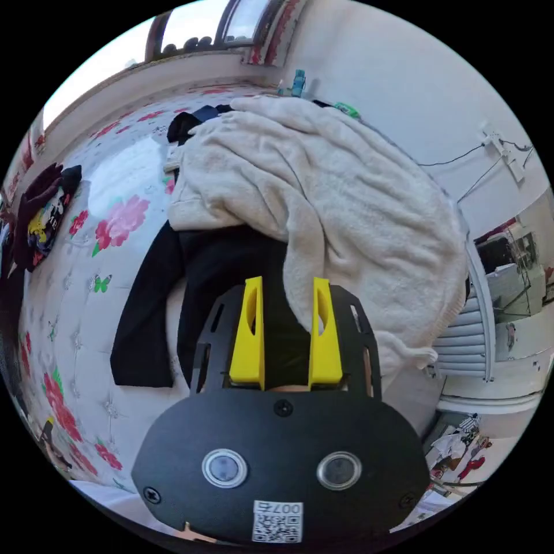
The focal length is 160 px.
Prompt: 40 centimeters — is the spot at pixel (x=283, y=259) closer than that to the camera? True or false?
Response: true

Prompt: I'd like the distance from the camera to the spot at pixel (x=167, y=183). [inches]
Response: around 11.0 inches

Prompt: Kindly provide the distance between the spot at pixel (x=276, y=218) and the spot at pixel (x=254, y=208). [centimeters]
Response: around 3.4 centimeters

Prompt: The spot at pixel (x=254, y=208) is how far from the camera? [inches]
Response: around 8.2 inches

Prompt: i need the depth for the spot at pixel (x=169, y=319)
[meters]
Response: around 0.206 meters

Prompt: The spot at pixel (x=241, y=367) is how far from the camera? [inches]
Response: around 2.5 inches

